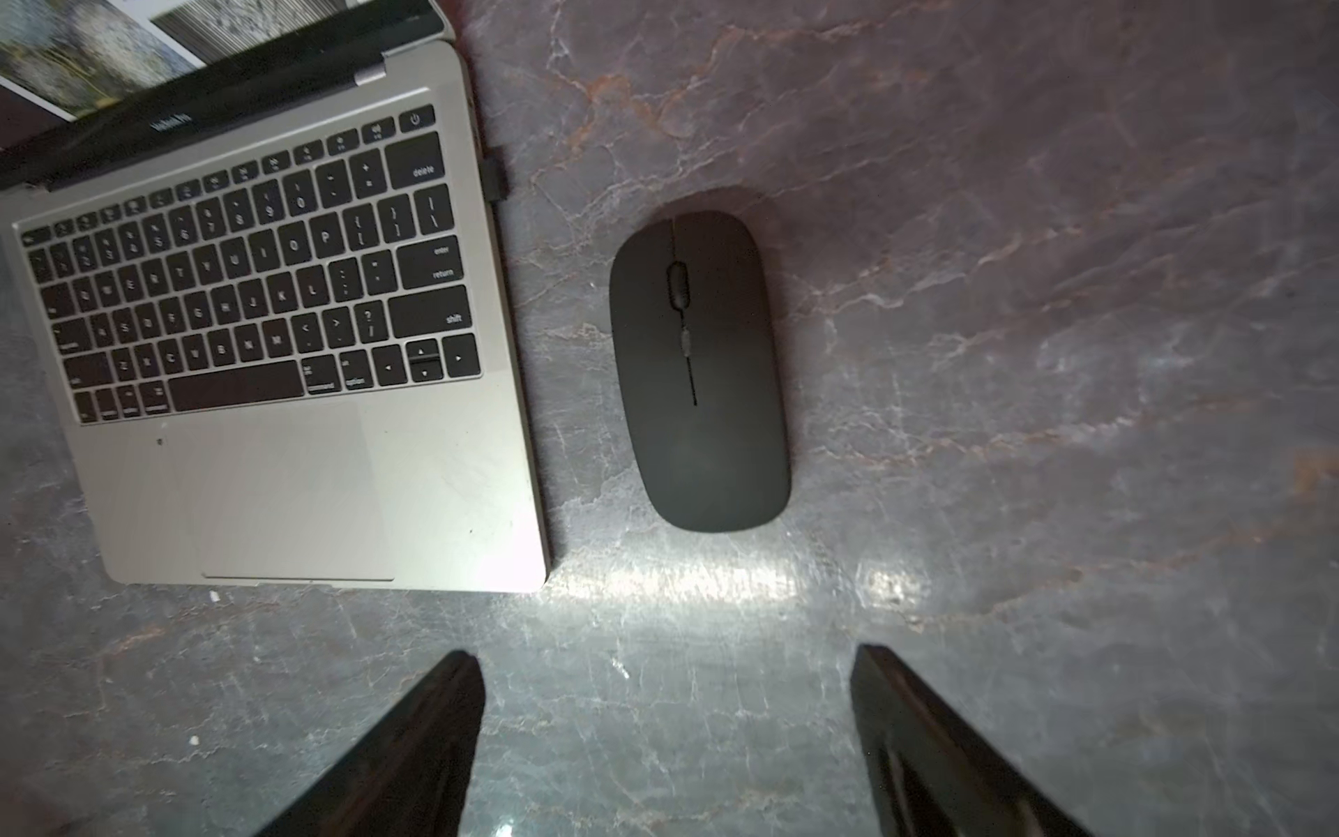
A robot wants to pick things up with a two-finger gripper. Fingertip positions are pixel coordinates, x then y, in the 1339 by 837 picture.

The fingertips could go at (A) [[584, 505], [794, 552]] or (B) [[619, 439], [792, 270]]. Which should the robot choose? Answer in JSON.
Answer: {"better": "B", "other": "slips"}

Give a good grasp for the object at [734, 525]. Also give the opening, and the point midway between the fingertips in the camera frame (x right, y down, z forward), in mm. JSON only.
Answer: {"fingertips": [[606, 396], [810, 363]], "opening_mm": 80, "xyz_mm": [16, -10, 181]}

